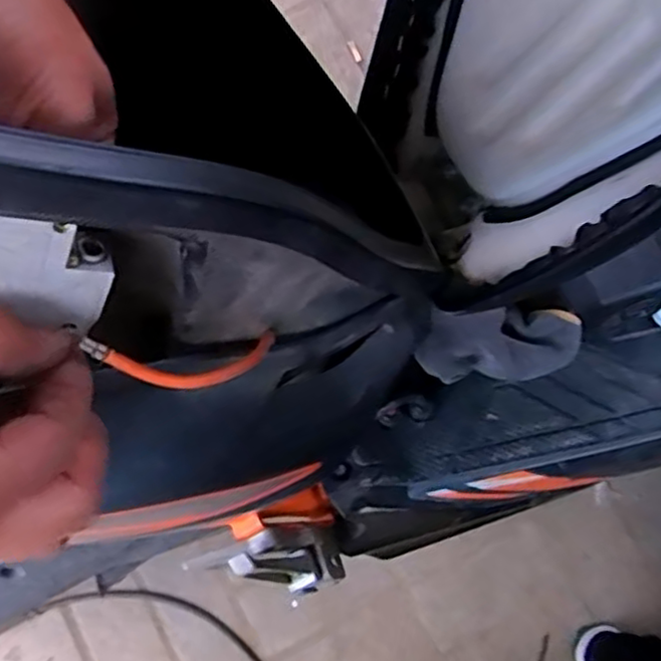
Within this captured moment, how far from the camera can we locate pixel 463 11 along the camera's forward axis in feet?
1.378

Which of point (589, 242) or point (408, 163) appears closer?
point (589, 242)

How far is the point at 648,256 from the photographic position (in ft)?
1.851

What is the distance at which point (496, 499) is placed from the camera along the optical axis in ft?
1.966

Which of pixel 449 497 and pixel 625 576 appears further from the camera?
pixel 625 576

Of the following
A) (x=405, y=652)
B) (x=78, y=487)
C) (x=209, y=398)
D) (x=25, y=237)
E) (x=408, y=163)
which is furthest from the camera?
(x=405, y=652)

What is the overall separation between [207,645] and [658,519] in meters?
0.607

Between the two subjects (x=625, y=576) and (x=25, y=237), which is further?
(x=625, y=576)

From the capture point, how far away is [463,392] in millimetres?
604

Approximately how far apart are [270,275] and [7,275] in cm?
9.2

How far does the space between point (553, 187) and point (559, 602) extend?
0.690 metres

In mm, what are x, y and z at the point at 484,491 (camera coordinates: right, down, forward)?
(131, 137, 580)

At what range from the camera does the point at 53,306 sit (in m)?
0.234

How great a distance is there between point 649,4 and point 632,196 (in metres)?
0.113

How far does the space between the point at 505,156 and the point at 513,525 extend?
63.9cm

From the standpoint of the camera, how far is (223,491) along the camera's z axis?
323mm

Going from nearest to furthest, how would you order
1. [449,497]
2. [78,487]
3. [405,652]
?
[78,487] → [449,497] → [405,652]

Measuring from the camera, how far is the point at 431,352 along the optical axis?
0.512 m

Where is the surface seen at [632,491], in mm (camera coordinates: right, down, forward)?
(395, 211, 893)

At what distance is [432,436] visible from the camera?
1.875 ft

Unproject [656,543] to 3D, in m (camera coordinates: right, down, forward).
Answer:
(0.423, 0.277, 0.886)

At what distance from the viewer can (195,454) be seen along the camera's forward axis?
0.305 meters

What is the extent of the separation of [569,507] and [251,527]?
552 millimetres
